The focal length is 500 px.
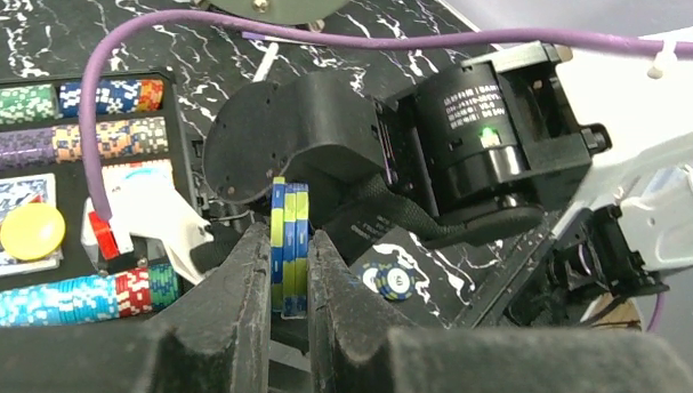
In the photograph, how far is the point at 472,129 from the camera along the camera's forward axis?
0.228 metres

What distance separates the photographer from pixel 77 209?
43.0 centimetres

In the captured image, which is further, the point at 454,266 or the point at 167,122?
the point at 454,266

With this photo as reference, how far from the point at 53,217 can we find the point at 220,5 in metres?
0.346

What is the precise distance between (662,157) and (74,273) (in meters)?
0.423

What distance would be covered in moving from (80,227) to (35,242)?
4.3 centimetres

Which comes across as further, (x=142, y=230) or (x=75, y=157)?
(x=75, y=157)

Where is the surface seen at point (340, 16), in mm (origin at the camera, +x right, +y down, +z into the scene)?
(-9, -258, 701)

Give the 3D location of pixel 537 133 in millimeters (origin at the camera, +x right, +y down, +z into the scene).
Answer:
(83, -28, 225)

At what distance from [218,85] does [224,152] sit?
0.413 metres

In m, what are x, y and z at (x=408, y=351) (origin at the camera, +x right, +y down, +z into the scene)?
(0.004, 0.011, 0.036)

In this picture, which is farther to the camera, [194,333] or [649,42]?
[649,42]

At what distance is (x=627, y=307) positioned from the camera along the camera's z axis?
0.616m

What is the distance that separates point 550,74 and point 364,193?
101mm

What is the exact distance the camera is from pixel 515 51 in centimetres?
23.7

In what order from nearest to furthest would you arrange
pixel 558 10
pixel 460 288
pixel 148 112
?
pixel 148 112 < pixel 460 288 < pixel 558 10

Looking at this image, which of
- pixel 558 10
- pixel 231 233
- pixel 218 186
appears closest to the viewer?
pixel 218 186

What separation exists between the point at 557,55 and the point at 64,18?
583 millimetres

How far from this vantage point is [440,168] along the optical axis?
23.5cm

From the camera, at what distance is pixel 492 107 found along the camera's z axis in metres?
0.229

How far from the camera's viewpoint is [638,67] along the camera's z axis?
0.225 m

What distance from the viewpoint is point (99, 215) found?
235 mm

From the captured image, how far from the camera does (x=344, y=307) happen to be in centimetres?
8.4
